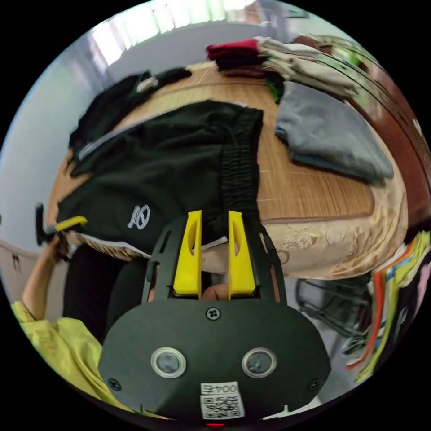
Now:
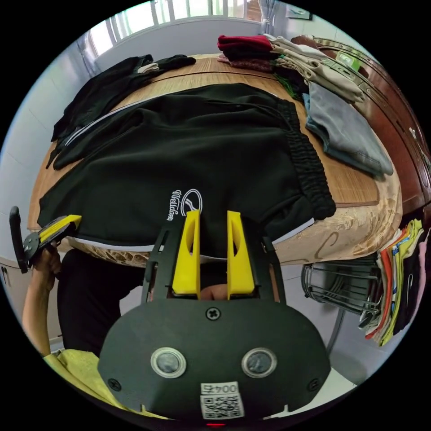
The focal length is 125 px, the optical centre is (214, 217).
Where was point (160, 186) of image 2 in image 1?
[129, 203]
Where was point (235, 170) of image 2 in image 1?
[171, 191]
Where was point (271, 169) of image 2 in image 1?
[199, 188]
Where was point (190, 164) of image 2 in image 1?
[145, 187]
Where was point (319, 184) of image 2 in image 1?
[245, 199]
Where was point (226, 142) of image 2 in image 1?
[170, 167]
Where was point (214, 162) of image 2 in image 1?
[159, 185]
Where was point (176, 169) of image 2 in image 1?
[138, 191]
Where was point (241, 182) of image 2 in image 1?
[174, 200]
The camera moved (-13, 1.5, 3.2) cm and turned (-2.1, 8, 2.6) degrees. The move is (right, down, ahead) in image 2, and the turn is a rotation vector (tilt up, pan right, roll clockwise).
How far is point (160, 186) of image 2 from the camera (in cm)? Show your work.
In image 1: (129, 203)
Lens distortion: too large to triangulate
Estimated depth: about 16.2 cm
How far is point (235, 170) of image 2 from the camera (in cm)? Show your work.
In image 1: (171, 191)
Lens distortion: small
Without the rotation = (171, 191) rotated by (2.1, -8, -2.6) degrees = (149, 187)
Shift in x = 149 - 235 = -86 px
Pixels from centre = 149 - 214 = -65 px
Depth = (focal length * move right - pixels from centre * move ahead) / shift = (125 * (-13) - (-65) * 3.2) / (-86) = (-1625 - (-208)) / (-86) = -1417 / (-86) = 16.5 cm
